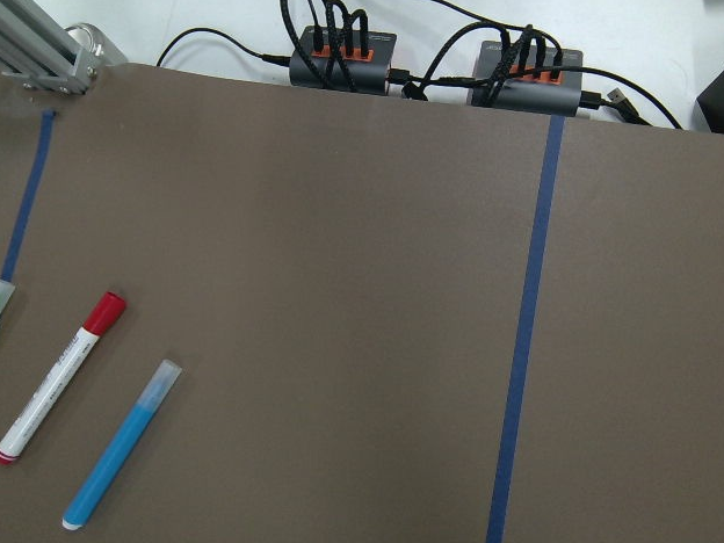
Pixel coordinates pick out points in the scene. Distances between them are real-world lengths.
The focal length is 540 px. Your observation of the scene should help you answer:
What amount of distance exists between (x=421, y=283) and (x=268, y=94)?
0.195 m

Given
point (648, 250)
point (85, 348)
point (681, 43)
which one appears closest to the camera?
point (648, 250)

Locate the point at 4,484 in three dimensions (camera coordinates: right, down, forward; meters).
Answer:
(-0.266, 0.158, 0.398)

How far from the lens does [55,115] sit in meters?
0.447

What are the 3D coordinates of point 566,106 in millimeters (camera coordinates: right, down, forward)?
(181, -146, 471)

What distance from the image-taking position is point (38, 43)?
384 mm

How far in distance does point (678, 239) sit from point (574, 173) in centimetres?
8.3

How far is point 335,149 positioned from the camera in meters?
0.413

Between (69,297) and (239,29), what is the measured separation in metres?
0.325

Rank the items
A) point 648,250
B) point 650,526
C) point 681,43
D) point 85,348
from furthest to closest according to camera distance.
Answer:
1. point 681,43
2. point 85,348
3. point 648,250
4. point 650,526

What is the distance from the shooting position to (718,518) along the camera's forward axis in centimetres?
33.6

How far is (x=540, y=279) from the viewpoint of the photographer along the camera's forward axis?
1.236ft

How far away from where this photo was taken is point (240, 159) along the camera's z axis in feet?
1.381

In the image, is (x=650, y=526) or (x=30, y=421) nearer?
(x=650, y=526)

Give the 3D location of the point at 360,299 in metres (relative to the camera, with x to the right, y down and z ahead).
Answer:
(-0.001, 0.021, 0.389)

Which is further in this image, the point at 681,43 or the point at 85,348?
the point at 681,43

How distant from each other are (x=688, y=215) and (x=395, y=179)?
208mm

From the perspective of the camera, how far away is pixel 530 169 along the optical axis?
391 mm

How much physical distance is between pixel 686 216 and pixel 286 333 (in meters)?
0.295

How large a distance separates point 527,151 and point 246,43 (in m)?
0.327

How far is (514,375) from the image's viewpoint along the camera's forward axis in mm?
367

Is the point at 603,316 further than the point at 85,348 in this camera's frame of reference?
No

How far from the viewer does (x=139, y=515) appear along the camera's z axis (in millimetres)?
381
